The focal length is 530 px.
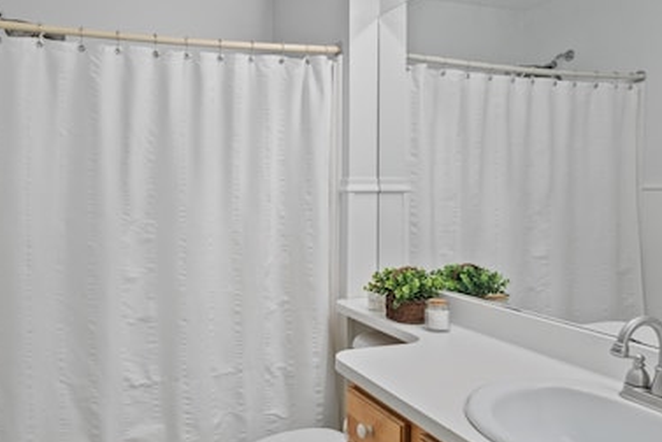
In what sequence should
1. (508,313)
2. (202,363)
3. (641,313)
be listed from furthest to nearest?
(202,363) → (508,313) → (641,313)

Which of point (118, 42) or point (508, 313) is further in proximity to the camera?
point (118, 42)

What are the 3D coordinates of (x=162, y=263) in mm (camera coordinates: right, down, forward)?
(-659, 168, 1982)

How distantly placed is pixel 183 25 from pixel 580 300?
217cm

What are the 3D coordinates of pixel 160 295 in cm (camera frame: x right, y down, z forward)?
(-67, 29, 198)

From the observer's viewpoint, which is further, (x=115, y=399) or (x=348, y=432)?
(x=115, y=399)

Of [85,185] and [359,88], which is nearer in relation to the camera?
[85,185]

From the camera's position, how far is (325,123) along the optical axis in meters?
2.23

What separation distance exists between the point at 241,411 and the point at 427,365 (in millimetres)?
1034

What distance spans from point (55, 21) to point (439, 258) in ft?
6.71

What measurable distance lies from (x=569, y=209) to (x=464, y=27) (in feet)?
2.48

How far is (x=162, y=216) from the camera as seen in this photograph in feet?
6.48

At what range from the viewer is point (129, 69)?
1.92 meters

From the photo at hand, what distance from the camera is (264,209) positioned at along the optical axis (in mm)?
2138

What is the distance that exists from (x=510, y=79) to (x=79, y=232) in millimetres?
1574

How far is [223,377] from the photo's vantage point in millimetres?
2106

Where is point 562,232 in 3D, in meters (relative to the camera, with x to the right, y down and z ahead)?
(0.66, 0.03, 1.63)

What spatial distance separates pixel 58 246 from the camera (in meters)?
1.82

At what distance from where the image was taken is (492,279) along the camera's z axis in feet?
6.03

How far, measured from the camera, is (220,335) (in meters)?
2.09

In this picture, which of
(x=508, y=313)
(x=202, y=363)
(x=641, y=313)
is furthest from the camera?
(x=202, y=363)

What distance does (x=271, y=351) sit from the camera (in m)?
2.18

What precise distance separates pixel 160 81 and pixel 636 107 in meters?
1.53
